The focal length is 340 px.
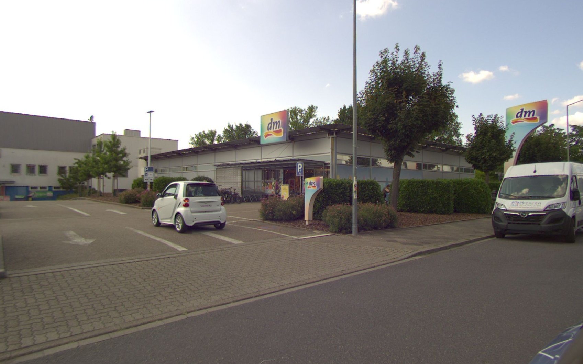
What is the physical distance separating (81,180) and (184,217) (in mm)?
42399

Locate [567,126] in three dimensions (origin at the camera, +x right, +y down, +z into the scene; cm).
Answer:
(3971, -769, 5119)

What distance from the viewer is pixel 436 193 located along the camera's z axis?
1848 cm

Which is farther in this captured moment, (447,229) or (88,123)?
(88,123)

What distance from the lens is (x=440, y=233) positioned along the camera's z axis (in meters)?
11.6

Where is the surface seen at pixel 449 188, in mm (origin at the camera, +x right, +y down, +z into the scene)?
(8332, 316, 18513)

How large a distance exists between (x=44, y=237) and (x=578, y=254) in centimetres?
1326

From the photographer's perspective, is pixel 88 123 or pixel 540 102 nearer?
pixel 540 102

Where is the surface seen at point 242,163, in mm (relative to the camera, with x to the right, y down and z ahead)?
(-3639, -1305, 25333)

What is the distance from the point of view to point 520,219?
10761 mm

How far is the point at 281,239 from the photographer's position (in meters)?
9.38

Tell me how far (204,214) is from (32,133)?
2159 inches

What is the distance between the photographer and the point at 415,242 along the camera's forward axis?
9519 millimetres

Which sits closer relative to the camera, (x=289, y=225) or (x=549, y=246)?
(x=549, y=246)

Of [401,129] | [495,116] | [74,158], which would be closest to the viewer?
[401,129]

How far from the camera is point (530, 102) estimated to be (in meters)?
29.3

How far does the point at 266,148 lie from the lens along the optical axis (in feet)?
88.1

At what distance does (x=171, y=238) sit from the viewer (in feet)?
29.8

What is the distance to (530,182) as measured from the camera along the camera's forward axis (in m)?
12.4

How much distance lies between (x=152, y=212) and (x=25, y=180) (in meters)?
51.9

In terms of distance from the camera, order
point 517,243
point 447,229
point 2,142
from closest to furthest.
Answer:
1. point 517,243
2. point 447,229
3. point 2,142

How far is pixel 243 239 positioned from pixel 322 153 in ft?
45.9

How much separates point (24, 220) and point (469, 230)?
1688 cm
